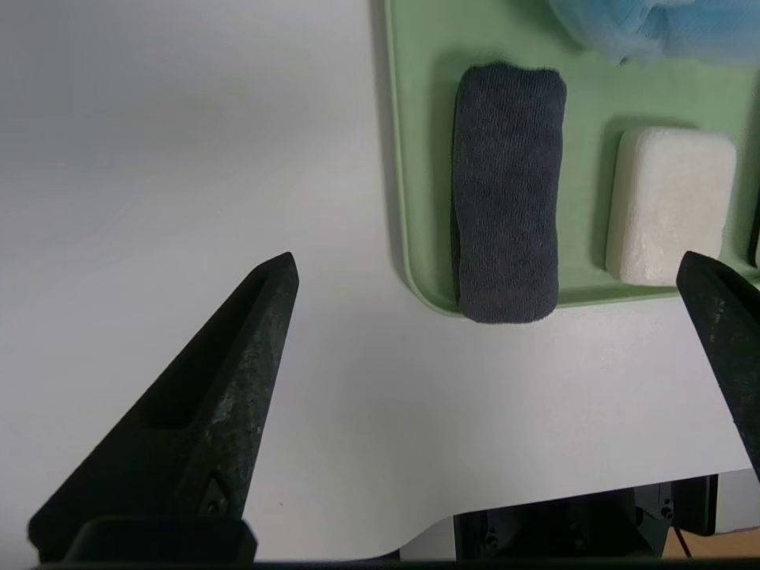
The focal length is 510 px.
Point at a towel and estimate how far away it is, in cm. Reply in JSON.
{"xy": [507, 192], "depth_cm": 24.3}
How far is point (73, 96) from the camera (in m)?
0.25
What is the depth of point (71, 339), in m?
0.27
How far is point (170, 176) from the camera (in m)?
0.26
